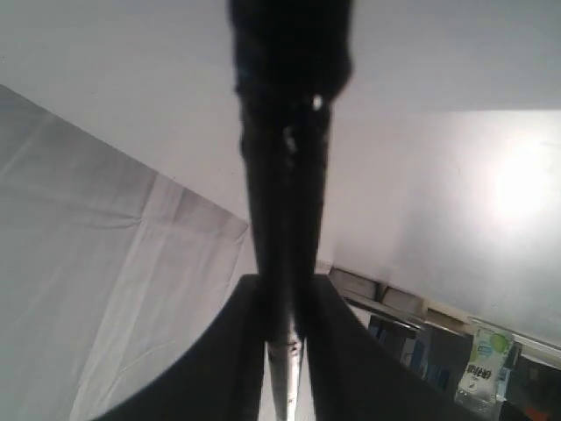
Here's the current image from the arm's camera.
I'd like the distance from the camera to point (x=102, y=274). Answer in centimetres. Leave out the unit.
52.5

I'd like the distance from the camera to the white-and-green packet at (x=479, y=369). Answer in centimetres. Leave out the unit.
84.2

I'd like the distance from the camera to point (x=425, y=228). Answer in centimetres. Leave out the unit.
25.4

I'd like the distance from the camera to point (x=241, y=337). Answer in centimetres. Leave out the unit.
8.4

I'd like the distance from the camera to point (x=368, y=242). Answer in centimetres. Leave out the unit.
38.7

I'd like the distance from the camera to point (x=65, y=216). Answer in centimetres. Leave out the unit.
46.4

